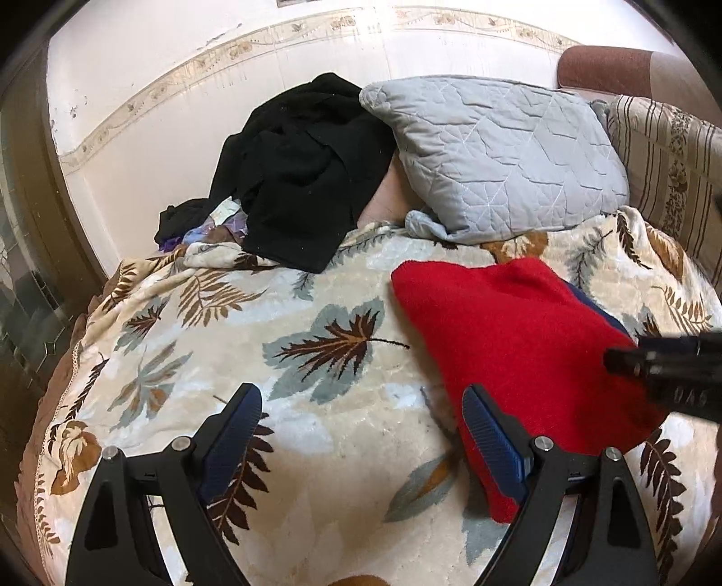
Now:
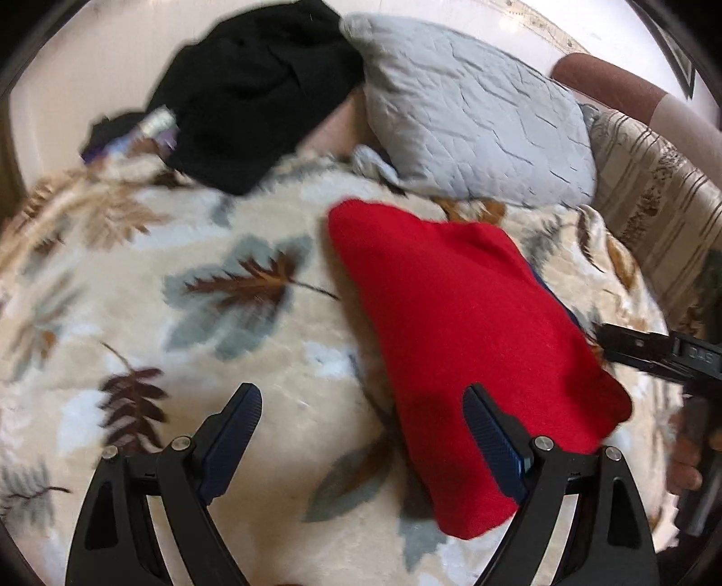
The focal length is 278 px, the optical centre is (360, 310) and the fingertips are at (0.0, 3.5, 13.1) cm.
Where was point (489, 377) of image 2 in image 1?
[527, 393]
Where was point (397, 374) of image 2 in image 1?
[455, 399]
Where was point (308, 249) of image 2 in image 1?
[379, 309]
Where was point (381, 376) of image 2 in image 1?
[446, 403]
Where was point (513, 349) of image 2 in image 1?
[550, 367]
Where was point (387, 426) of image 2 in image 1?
[453, 442]
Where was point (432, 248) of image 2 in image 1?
[479, 292]
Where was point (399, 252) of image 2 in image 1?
[452, 301]
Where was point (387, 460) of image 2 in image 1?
[454, 470]
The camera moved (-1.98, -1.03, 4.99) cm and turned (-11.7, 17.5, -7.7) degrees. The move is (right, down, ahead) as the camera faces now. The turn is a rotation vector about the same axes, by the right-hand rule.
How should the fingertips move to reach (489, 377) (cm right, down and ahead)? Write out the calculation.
Same point in image 1: (527, 393)
Lens distortion: too large to triangulate
Depth by eye ≈ 13.7 cm
Right of the camera ≈ 7.1 cm
Down from the camera ≈ 3.6 cm
Offset = (right, down, depth) - fingertips = (7.1, 3.6, 13.7) - (0.0, 3.5, 13.1) = (7.1, 0.1, 0.6) cm
Would the fingertips close on that exact spot? no
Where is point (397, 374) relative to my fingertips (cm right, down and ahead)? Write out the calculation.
Same point in image 1: (455, 399)
Lens distortion: too large to triangulate
Depth by eye ≈ 16.3 cm
Right of the camera ≈ 2.3 cm
Down from the camera ≈ 3.9 cm
Offset = (right, down, depth) - fingertips = (2.3, 3.9, 16.3) - (0.0, 3.5, 13.1) = (2.3, 0.4, 3.2) cm
Would the fingertips close on that exact spot? no
